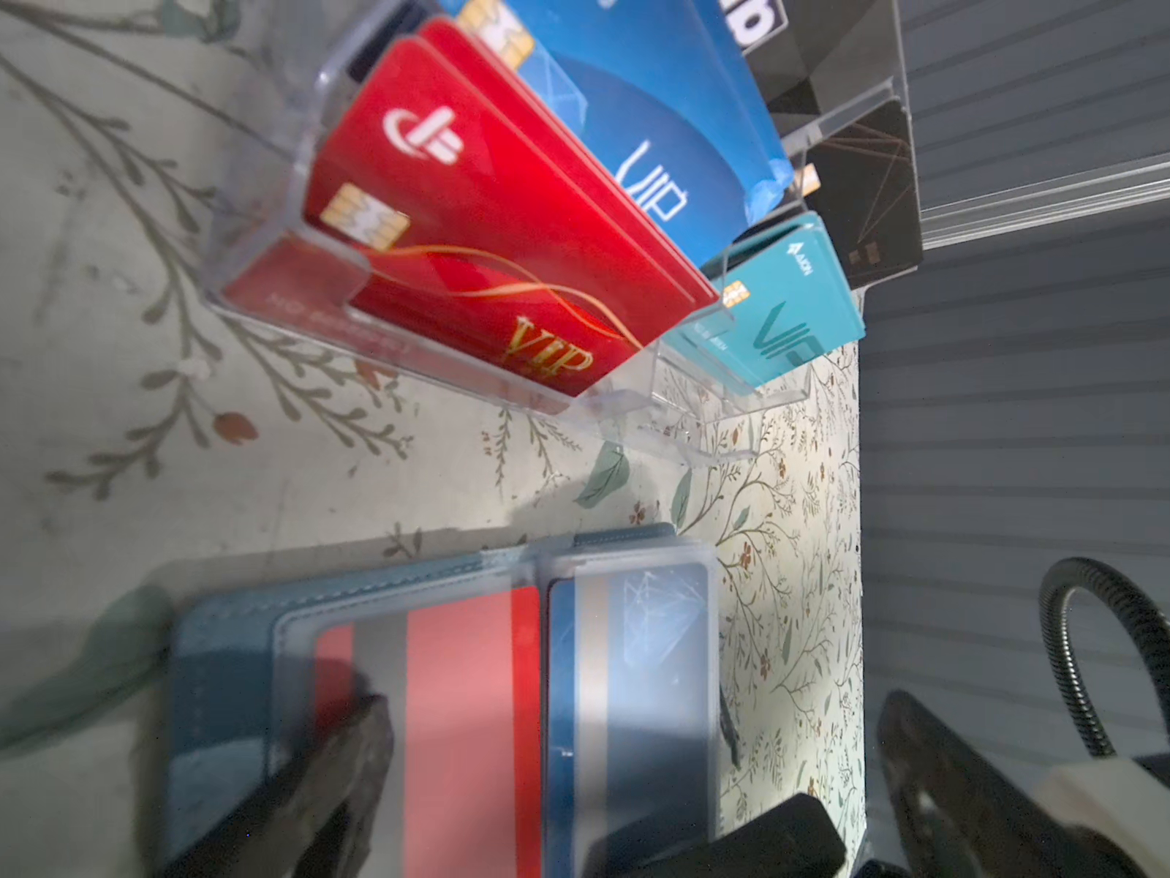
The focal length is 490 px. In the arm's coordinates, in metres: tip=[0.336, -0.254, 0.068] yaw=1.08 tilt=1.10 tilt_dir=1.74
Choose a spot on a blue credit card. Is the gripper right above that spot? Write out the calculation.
Blue credit card: pixel (628, 794)
Spot straight below the gripper: (475, 681)
Gap right in the picture ~ 0.044 m
Gap up in the picture ~ -0.039 m
Picture right, in the arm's axes = (cos(yaw), sin(yaw)) = (cos(1.08), sin(1.08)) = (0.471, 0.882)
Picture up, in the arm's axes = (-sin(yaw), cos(yaw)) = (-0.882, 0.471)
Move = gap right * picture right + gap up * picture up = 0.044 * (0.471, 0.882) + (-0.039) * (-0.882, 0.471) = (0.055, 0.020) m
New position = tip + move = (0.336, -0.254) + (0.055, 0.020) = (0.391, -0.234) m
Distance to move = sqrt(0.055**2 + 0.020**2) = 0.059 m
Lined up (within 0.02 m)? 0.059 >= 0.02, so no
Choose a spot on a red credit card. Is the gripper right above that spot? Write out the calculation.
Red credit card: pixel (511, 272)
Spot straight below the gripper: (475, 681)
Gap right in the picture ~ -0.015 m (measured parallel to the ground, though from here the point appears right of the landing spot)
Gap up in the picture ~ 0.083 m
Picture right, in the arm's axes = (cos(yaw), sin(yaw)) = (cos(1.08), sin(1.08)) = (0.471, 0.882)
Picture up, in the arm's axes = (-sin(yaw), cos(yaw)) = (-0.882, 0.471)
Move = gap right * picture right + gap up * picture up = -0.015 * (0.471, 0.882) + 0.083 * (-0.882, 0.471) = (-0.080, 0.026) m
New position = tip + move = (0.336, -0.254) + (-0.080, 0.026) = (0.256, -0.228) m
Distance to move = sqrt((-0.080)**2 + 0.026**2) = 0.084 m
Lined up (within 0.02 m)? 0.084 >= 0.02, so no
